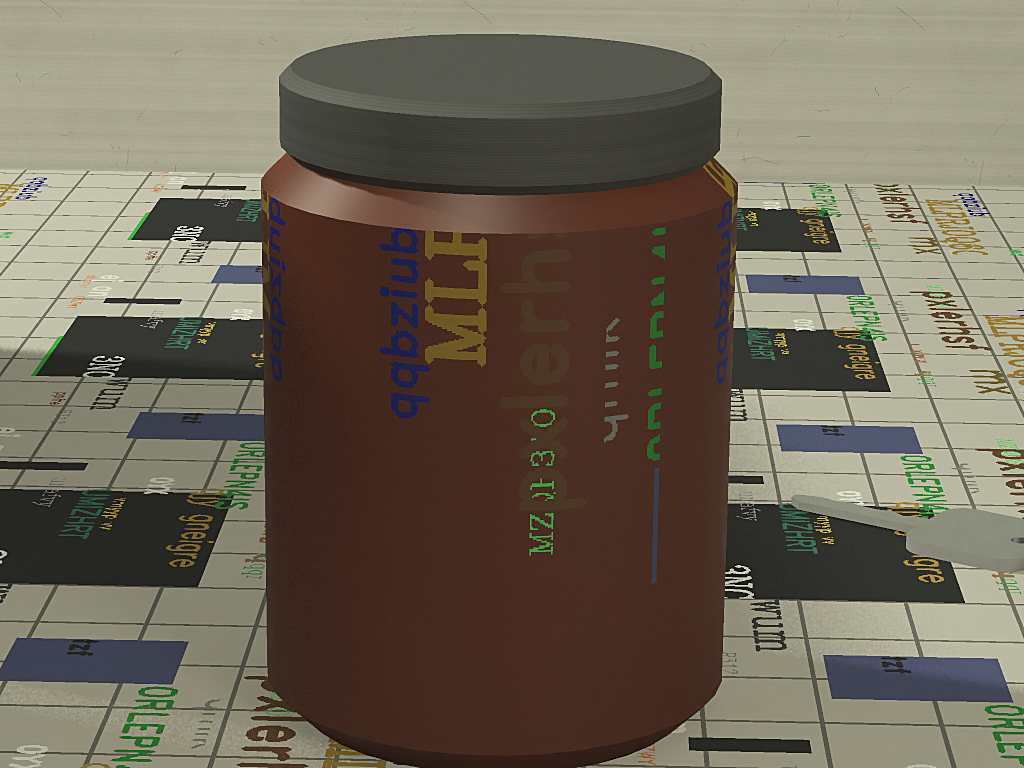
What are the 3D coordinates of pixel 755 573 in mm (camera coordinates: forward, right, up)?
(594, 50, -39)

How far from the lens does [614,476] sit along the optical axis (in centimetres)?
47.8

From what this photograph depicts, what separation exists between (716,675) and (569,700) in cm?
3.8

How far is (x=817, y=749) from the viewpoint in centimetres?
50.5

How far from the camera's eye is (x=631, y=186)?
472 mm

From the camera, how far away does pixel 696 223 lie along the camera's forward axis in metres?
0.477

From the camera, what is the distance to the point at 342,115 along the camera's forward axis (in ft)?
1.541

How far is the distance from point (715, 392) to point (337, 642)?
0.077 m

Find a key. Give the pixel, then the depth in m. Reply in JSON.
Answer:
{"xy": [940, 532], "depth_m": 0.611}

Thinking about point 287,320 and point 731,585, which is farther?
point 731,585

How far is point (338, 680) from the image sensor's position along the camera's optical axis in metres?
0.493

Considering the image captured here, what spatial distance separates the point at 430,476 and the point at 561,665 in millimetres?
40

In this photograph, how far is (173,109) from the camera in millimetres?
972

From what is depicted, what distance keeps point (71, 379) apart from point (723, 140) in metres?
0.312

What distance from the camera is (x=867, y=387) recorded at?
73.0 centimetres

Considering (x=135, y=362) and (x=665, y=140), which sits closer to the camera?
(x=665, y=140)

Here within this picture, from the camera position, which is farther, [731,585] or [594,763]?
[731,585]

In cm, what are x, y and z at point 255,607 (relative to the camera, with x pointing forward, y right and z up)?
(57.1, -5.1, -4.4)
